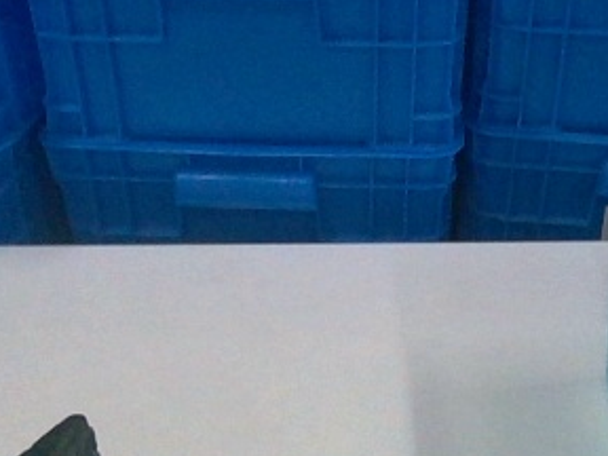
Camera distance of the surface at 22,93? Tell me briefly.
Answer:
Roughly 25.1 in.
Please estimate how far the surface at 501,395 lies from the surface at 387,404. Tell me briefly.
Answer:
Straight line: 2.5 in.
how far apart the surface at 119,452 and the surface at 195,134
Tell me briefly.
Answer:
approx 10.5 in
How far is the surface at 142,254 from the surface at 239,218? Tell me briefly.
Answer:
approx 3.4 in
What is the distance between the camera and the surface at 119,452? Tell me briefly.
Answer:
17.3 in.
